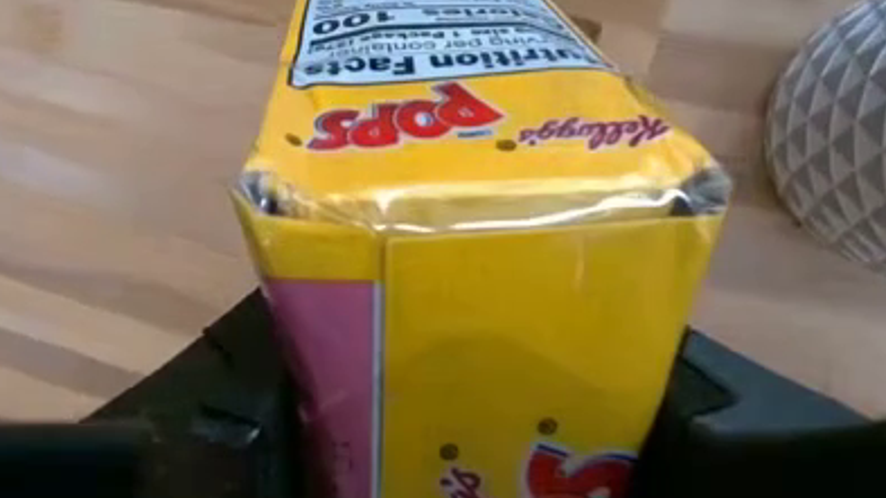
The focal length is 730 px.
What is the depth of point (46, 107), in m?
0.211
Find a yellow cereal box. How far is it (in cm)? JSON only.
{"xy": [481, 199], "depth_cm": 5.7}
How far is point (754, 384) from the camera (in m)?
0.064
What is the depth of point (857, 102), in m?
0.264
